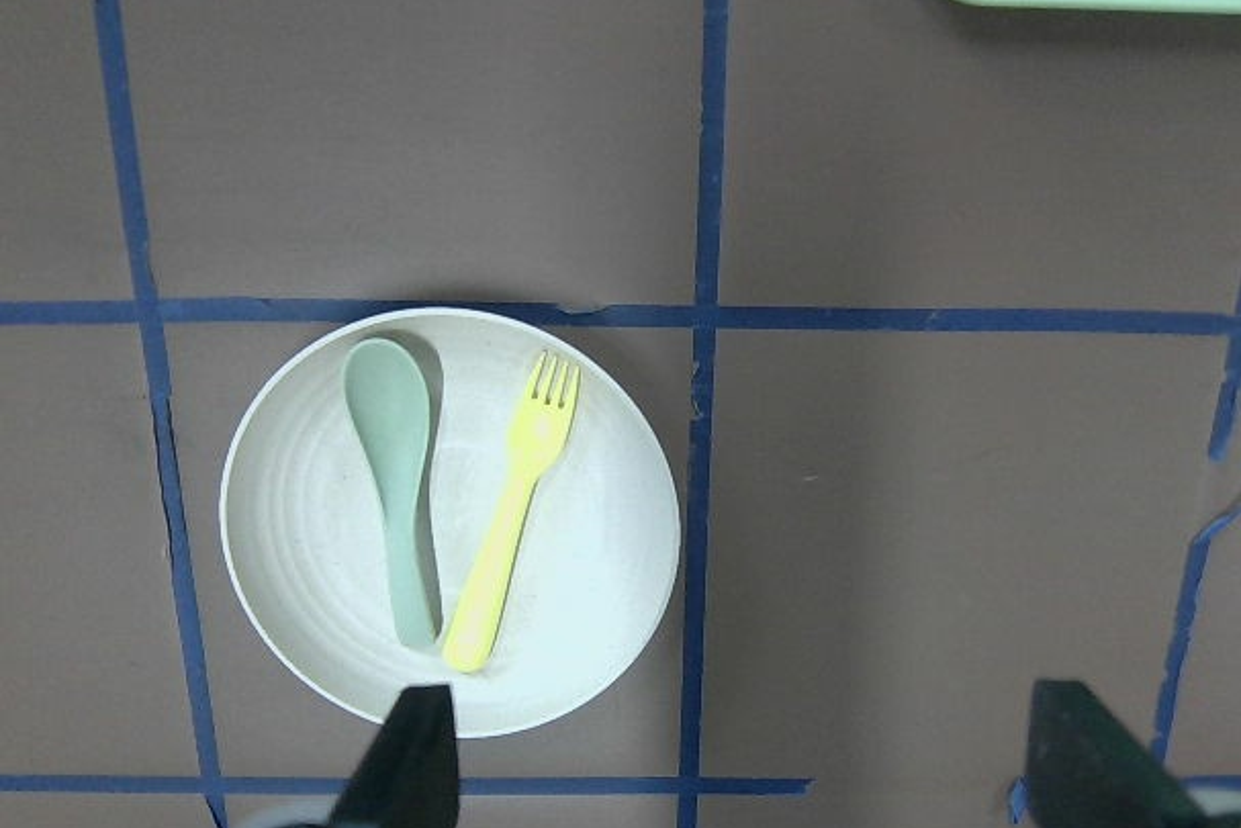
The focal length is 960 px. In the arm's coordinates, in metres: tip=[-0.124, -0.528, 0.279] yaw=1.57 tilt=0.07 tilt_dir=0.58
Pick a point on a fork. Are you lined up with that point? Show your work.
Fork: at (542, 418)
Going straight down, the gripper lands at: (684, 399)
Gap right in the picture ≈ -0.063 m
Gap up in the picture ≈ -0.005 m
Picture right, in the arm's axes = (cos(yaw), sin(yaw)) = (cos(1.57), sin(1.57)) = (0.001, 1.000)
Picture up, in the arm's axes = (-sin(yaw), cos(yaw)) = (-1.000, 0.001)
Move = gap right · picture right + gap up · picture up = -0.063 · (0.001, 1.000) + (-0.005) · (-1.000, 0.001) = (0.005, -0.063) m
Goal = tip + move = (-0.124, -0.528) + (0.005, -0.063) = (-0.119, -0.591) m
Distance to move = √(0.005² + (-0.063)²) = 0.063 m
Lined up (within 0.02 m)? 0.063 ≥ 0.02, so no
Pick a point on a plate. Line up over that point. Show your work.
Plate: at (297, 506)
Going straight down, the gripper lands at: (684, 399)
Gap right in the picture ≈ -0.179 m
Gap up in the picture ≈ -0.045 m
Picture right, in the arm's axes = (cos(yaw), sin(yaw)) = (cos(1.57), sin(1.57)) = (0.001, 1.000)
Picture up, in the arm's axes = (-sin(yaw), cos(yaw)) = (-1.000, 0.001)
Move = gap right · picture right + gap up · picture up = -0.179 · (0.001, 1.000) + (-0.045) · (-1.000, 0.001) = (0.045, -0.179) m
Goal = tip + move = (-0.124, -0.528) + (0.045, -0.179) = (-0.079, -0.707) m
Distance to move = √(0.045² + (-0.179)²) = 0.185 m
Already lined up (within 0.02 m)? 0.185 ≥ 0.02, so no
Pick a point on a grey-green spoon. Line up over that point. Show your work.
Grey-green spoon: at (389, 397)
Going straight down, the gripper lands at: (684, 399)
Gap right in the picture ≈ -0.130 m
Gap up in the picture ≈ 0.006 m
Picture right, in the arm's axes = (cos(yaw), sin(yaw)) = (cos(1.57), sin(1.57)) = (0.001, 1.000)
Picture up, in the arm's axes = (-sin(yaw), cos(yaw)) = (-1.000, 0.001)
Move = gap right · picture right + gap up · picture up = -0.130 · (0.001, 1.000) + 0.006 · (-1.000, 0.001) = (-0.006, -0.130) m
Goal = tip + move = (-0.124, -0.528) + (-0.006, -0.130) = (-0.130, -0.658) m
Distance to move = √((-0.006)² + (-0.130)²) = 0.130 m
Already lined up (within 0.02 m)? 0.130 ≥ 0.02, so no
